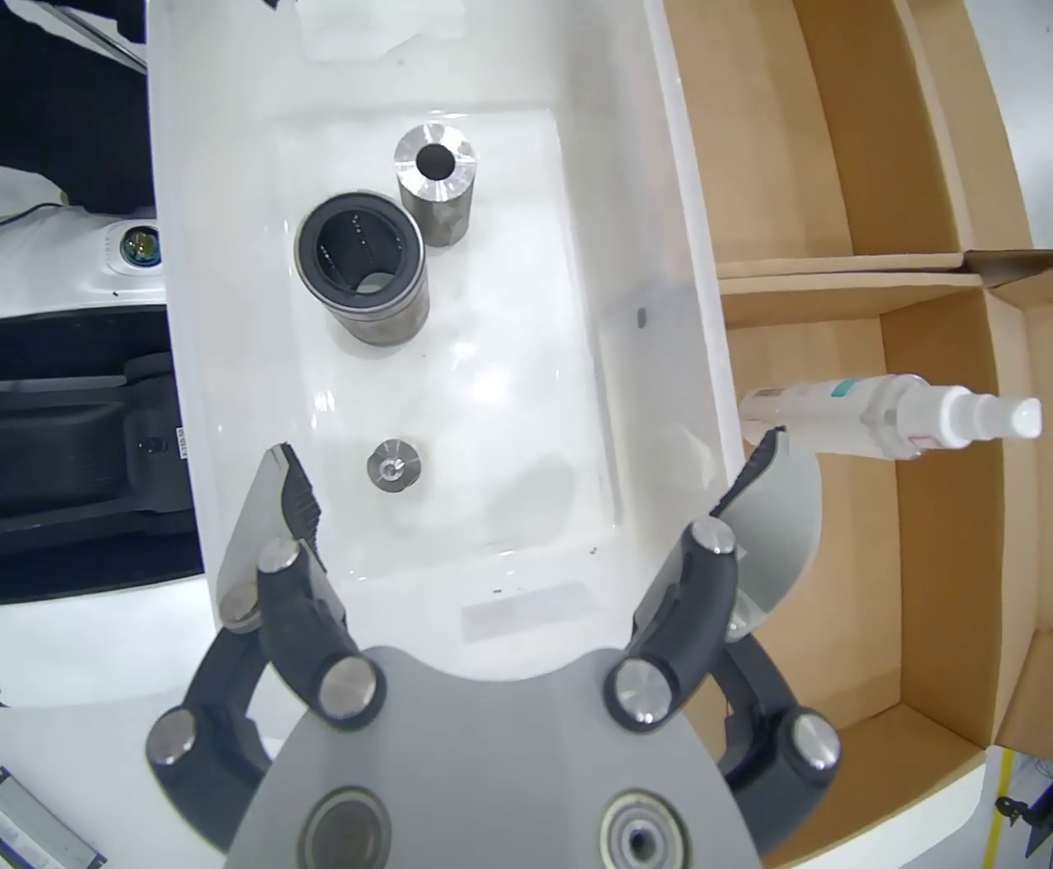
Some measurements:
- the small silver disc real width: 2.5 cm
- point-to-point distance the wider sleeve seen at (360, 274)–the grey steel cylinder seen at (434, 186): 6.4 cm
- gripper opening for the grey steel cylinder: 3.4 cm
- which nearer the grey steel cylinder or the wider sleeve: the grey steel cylinder
